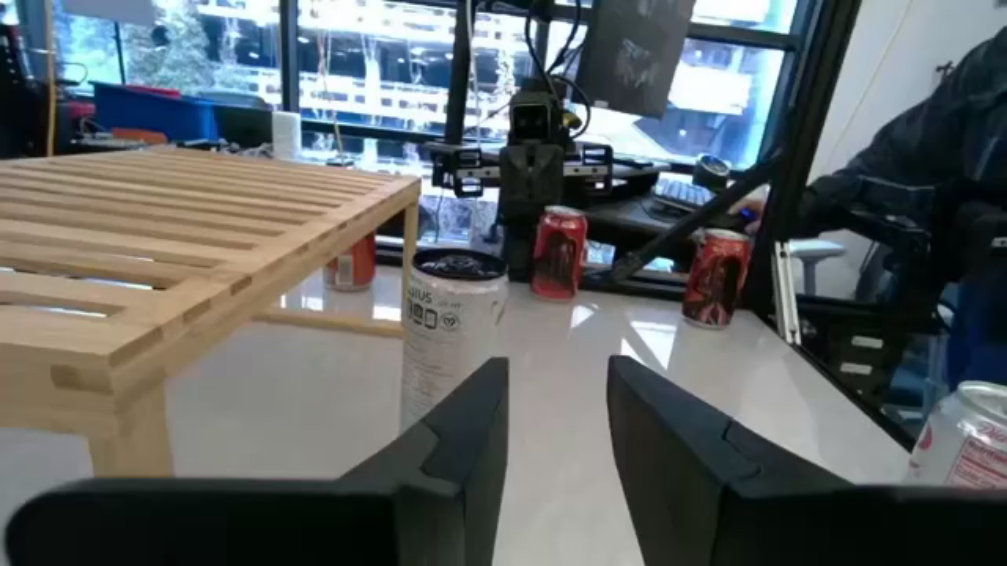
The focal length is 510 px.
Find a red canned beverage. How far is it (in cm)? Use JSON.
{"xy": [351, 269], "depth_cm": 65.1}
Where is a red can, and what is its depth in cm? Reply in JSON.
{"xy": [560, 241], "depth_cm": 66.9}
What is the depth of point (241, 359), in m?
0.462
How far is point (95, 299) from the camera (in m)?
0.154
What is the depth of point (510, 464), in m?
0.368
